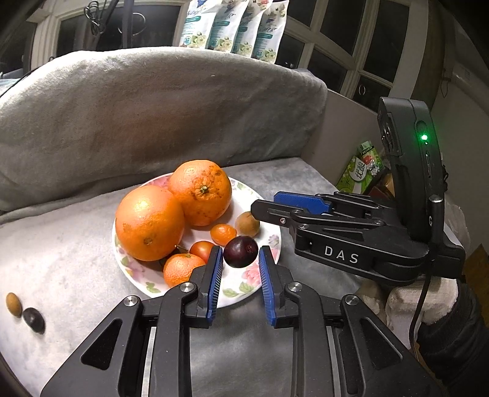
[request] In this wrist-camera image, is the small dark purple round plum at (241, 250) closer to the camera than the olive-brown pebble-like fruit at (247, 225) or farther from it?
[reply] closer
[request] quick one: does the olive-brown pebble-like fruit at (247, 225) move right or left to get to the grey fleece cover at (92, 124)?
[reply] left
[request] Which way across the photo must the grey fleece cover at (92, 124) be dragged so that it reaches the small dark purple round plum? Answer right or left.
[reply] right
